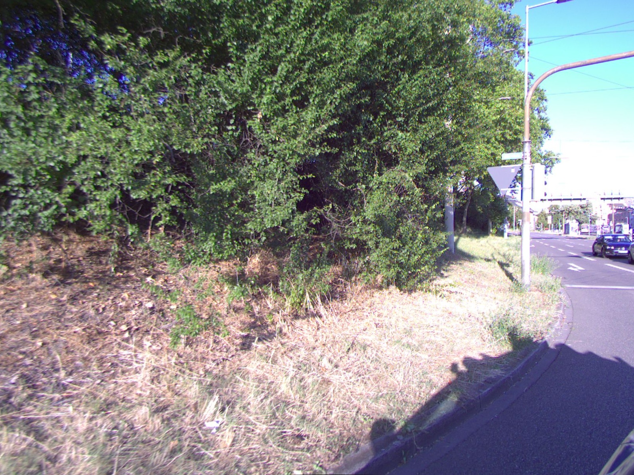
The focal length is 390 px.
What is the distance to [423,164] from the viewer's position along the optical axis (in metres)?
6.51

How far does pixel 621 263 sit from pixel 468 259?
31.5ft

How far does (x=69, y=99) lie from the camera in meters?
3.48

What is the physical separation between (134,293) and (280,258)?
180 centimetres

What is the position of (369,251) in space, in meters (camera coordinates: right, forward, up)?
(0.81, 5.96, -0.20)

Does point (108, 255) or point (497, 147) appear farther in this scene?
point (497, 147)

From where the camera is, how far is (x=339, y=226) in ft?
20.8

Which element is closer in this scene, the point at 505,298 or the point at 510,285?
the point at 505,298

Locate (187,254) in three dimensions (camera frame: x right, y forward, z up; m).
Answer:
(-1.20, 3.73, -0.16)

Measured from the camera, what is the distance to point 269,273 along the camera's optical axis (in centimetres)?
557

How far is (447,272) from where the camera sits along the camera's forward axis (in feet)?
31.7

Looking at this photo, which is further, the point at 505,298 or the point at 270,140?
the point at 505,298

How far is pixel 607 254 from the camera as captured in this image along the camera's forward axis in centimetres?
2352

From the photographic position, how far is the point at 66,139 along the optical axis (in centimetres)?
329

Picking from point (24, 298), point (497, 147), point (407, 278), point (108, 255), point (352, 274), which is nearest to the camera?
point (24, 298)

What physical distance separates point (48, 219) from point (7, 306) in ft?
5.71

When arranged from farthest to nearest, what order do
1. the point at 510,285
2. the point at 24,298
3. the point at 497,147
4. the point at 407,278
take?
1. the point at 497,147
2. the point at 510,285
3. the point at 407,278
4. the point at 24,298

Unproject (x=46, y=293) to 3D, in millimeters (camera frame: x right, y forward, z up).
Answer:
(-2735, 4112, -543)

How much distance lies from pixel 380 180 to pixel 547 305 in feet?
14.8

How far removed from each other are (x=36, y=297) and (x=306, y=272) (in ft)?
9.59

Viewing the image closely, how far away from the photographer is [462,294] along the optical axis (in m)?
7.53

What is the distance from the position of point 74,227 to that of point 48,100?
2.07 meters

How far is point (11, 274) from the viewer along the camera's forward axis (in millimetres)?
4211
